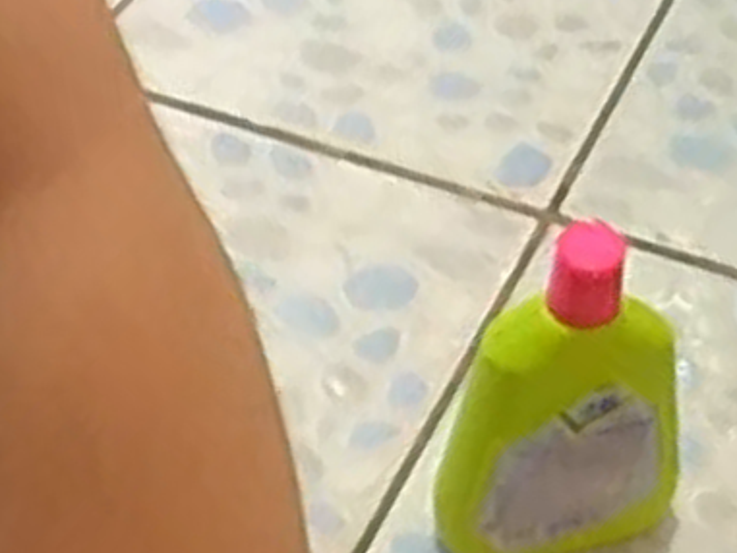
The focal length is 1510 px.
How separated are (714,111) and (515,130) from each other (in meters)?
0.115

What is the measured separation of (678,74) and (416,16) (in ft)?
0.530

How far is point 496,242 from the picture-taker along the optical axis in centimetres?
77.9

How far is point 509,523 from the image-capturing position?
61.3 centimetres

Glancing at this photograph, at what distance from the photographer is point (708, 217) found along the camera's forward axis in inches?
31.42

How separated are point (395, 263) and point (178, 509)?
19.07 inches

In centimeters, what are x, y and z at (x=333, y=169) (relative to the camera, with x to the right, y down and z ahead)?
(-1.8, -5.7, 81.3)

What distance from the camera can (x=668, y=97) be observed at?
2.836ft

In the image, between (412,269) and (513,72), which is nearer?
(412,269)

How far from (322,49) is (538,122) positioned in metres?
0.136

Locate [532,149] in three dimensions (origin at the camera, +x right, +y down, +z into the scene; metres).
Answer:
(0.093, -0.071, 0.853)

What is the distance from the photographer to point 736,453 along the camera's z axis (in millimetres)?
683

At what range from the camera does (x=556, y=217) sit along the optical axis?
792mm

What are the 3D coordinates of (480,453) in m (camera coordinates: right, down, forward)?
(0.045, 0.070, 0.597)

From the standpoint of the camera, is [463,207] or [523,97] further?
[523,97]

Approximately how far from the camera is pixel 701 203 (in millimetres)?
806

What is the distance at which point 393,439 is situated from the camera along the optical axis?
712mm

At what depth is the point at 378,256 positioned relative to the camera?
0.774 m

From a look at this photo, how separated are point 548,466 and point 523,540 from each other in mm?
43

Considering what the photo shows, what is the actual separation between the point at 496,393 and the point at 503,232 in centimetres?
21.4
